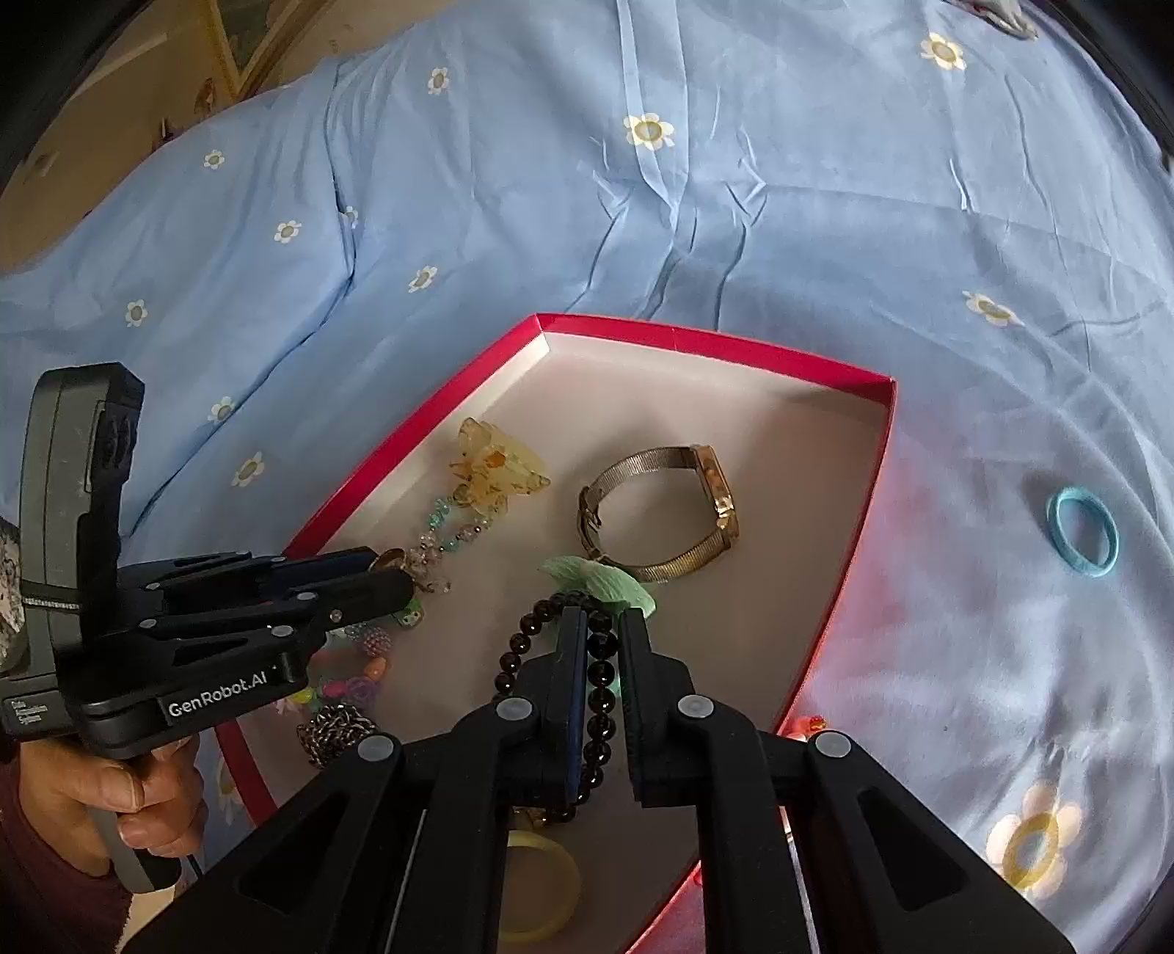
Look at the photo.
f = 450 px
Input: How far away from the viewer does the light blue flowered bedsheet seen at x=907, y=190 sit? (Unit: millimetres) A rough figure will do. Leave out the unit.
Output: 238
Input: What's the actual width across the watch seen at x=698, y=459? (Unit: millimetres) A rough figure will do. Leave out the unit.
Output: 58
